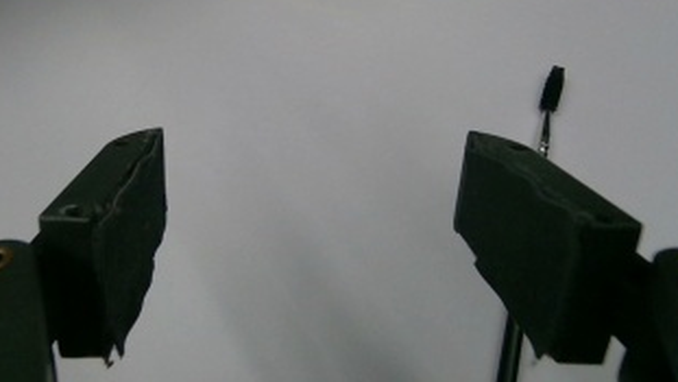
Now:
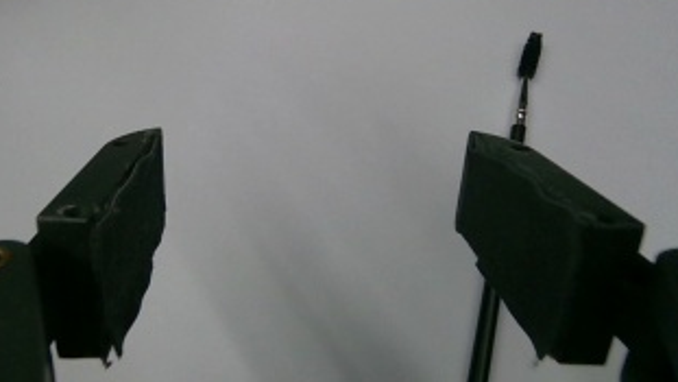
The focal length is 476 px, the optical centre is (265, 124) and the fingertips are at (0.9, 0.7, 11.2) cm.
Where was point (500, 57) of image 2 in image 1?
[521, 89]
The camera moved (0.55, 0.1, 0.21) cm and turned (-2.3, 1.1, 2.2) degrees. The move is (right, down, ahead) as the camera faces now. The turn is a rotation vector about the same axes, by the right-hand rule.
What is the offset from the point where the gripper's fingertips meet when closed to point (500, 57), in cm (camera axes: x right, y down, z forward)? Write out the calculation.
Match in image 1: (521, 89)
Lens distortion: small
Corrected for the turn = (521, 89) rotated by (2.3, -1.1, -2.2) degrees = (508, 61)
Parallax in x = 508 − 500 = 8 px, too small to triangulate
Estimated depth ≈ 22.1 cm
Right of the camera = (x − centre x) × depth / focal length = (500 − 265) × 22.1 / 476 = 10.9 cm
Down from the camera = (y − centre y) × depth / focal length = (57 − 124) × 22.1 / 476 = -3.1 cm
From the fingertips = (right, down, depth) − fingertips = (10.9, -3.1, 22.1) − (0.9, 0.7, 11.2) = (10.0, -3.8, 10.9) cm
Between the fingers? no
